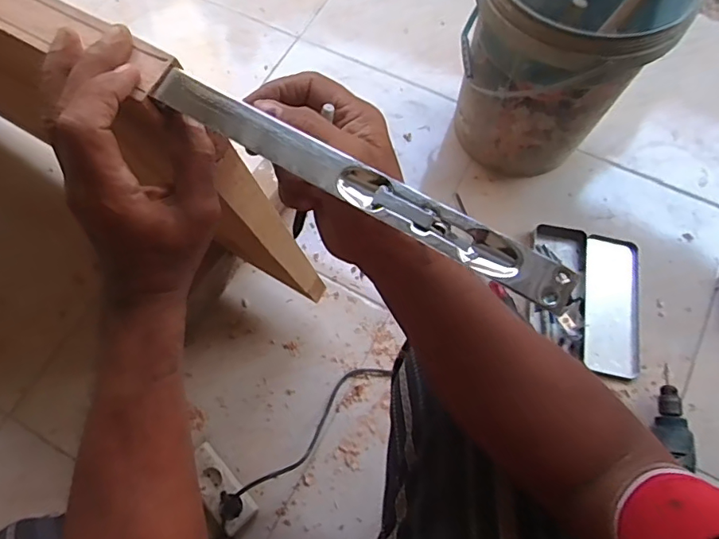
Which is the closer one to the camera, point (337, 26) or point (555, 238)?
point (555, 238)

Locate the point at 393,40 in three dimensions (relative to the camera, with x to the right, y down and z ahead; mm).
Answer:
(76, -534, 1175)

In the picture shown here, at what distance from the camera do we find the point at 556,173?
102.4cm

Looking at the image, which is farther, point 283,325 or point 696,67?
point 696,67

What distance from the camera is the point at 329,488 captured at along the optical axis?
2.674 feet

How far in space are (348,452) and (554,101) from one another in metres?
0.665

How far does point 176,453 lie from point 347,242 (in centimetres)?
18.7

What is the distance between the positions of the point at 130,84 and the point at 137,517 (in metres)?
0.262

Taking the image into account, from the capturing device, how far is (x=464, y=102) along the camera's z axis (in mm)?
986

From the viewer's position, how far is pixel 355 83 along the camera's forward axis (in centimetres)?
112.5

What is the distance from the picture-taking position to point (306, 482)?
2.683 feet

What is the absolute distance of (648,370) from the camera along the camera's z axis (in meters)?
0.906

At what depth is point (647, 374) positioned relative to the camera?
0.905 metres

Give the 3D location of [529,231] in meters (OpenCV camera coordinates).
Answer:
(0.319, -0.072, 0.977)

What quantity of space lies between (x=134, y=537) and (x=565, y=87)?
0.804 meters

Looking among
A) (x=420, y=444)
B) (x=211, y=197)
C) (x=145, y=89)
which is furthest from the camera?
(x=420, y=444)

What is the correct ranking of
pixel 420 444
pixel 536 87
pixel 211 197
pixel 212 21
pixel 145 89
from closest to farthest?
pixel 145 89
pixel 211 197
pixel 420 444
pixel 536 87
pixel 212 21

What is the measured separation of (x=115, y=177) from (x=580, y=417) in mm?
329

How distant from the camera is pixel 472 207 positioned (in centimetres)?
100.2

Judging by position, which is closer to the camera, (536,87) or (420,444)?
(420,444)

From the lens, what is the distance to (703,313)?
0.945m

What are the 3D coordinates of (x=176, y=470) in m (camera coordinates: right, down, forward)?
(-0.123, 0.135, 0.326)

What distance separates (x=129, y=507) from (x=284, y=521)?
554mm
